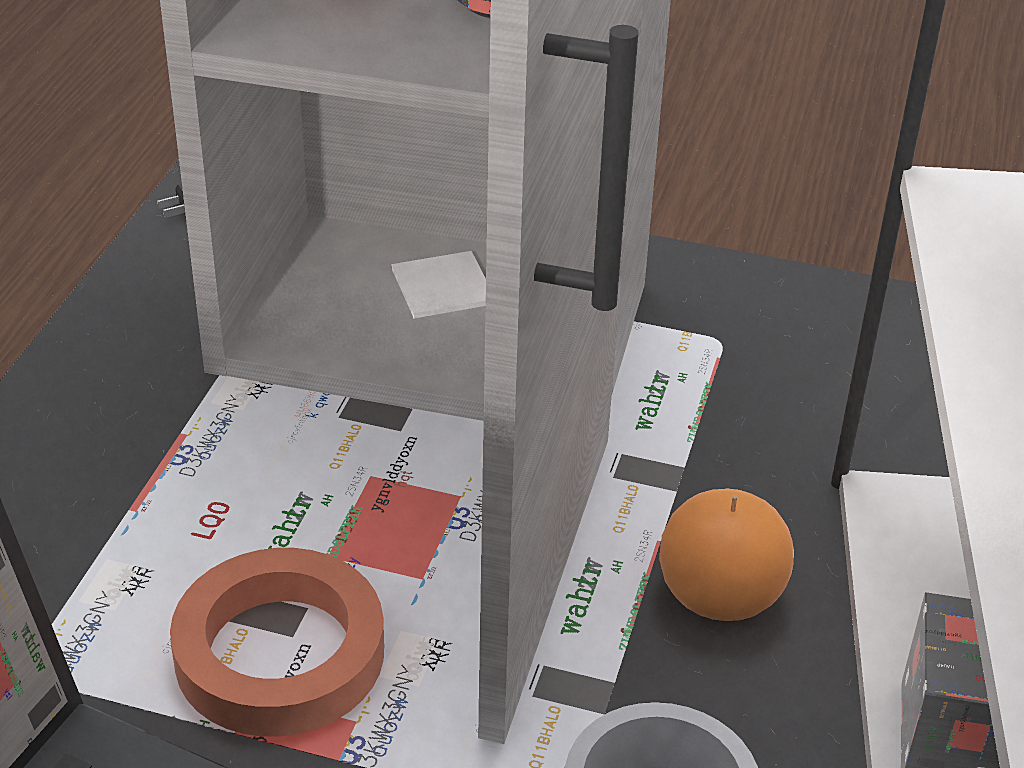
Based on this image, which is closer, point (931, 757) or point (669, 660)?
point (931, 757)

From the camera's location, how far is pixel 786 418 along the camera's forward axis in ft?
3.581

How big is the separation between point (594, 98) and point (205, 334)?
0.396m

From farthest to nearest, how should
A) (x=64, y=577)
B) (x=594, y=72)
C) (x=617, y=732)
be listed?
(x=64, y=577) → (x=617, y=732) → (x=594, y=72)

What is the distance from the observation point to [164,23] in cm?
94.9

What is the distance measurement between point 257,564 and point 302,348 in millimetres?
201

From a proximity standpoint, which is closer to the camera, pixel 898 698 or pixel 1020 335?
pixel 1020 335

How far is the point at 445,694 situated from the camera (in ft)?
2.996

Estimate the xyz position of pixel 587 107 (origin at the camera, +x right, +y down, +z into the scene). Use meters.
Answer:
(0.034, -0.124, 0.771)

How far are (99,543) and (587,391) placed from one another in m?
0.298

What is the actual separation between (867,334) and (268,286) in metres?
0.414

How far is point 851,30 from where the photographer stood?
9.291 feet

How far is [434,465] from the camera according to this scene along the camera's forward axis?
3.442ft

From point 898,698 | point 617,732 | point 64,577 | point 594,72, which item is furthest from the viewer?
point 64,577

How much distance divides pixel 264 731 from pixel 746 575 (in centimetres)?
26.6

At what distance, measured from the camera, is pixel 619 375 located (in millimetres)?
1119

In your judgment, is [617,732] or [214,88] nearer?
[617,732]

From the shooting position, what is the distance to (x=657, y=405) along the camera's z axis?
1097 millimetres

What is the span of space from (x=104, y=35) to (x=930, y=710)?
7.334ft

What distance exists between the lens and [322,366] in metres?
1.095

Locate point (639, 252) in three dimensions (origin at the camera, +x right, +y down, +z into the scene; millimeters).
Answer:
(83, -86, 1124)

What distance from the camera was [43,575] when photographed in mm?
973

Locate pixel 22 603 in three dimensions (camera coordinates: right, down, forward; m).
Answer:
(-0.238, 0.107, 0.836)
